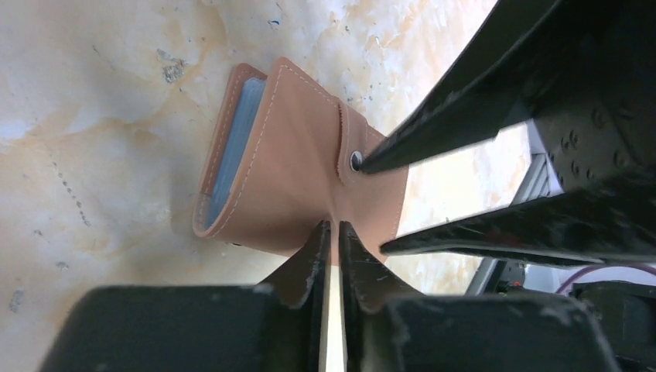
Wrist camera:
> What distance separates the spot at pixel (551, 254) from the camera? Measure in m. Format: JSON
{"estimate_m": 0.091}
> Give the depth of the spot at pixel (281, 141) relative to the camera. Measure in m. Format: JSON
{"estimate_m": 0.129}
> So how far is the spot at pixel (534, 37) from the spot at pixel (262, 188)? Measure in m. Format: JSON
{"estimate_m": 0.098}
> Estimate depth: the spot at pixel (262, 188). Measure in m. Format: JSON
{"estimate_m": 0.125}
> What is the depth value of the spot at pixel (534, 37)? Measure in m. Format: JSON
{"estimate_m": 0.092}
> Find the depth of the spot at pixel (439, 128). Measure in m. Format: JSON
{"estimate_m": 0.130}
